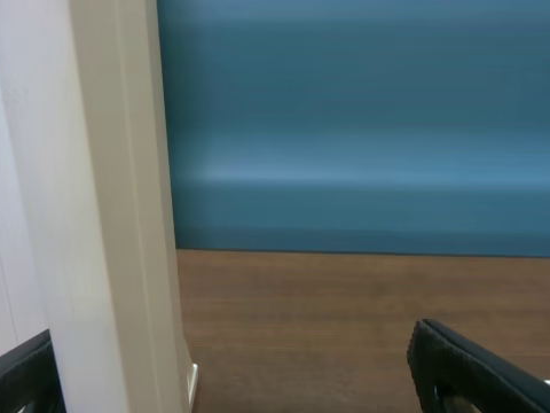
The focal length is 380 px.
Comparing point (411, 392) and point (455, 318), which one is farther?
point (455, 318)

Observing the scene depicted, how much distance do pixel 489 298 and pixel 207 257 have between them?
29.9 cm

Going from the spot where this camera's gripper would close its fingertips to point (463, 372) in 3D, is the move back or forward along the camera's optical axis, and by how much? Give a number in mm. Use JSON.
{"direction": "back", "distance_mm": 25}

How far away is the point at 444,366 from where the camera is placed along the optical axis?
0.264ft

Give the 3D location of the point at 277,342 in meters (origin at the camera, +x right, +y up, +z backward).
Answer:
(0.002, -0.121, -0.335)

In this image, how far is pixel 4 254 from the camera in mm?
98

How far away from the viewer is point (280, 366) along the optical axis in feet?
1.024

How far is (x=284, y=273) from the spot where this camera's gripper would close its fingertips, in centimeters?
32.1

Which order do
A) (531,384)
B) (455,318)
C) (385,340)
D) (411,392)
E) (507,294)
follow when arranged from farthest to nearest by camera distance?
1. (507,294)
2. (455,318)
3. (385,340)
4. (411,392)
5. (531,384)

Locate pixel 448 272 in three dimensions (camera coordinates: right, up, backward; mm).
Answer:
(189, -72, -425)

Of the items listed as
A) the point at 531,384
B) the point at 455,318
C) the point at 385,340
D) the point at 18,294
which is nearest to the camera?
the point at 531,384

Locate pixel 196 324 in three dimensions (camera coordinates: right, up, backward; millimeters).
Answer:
(-75, -111, -350)

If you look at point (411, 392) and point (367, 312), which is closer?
point (411, 392)

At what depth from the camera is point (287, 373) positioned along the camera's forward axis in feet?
1.007

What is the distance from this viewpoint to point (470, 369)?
7.3cm

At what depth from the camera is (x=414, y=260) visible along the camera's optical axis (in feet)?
1.443

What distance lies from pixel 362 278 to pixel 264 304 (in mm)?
113

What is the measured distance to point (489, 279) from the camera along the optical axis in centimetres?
41.5

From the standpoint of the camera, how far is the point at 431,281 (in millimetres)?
411

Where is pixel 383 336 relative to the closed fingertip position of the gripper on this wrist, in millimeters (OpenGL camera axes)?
(104, -86, -245)

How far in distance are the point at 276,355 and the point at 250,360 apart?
2.3 centimetres

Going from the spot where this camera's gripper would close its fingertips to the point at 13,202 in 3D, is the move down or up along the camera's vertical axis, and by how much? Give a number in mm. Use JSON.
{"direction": "up", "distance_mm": 32}

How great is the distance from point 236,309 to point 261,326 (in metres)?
0.033

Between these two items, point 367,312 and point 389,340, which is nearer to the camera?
point 389,340

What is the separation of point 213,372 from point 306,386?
2.99 inches

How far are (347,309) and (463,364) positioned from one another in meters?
0.307

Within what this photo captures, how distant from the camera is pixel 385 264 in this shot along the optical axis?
1.426 ft
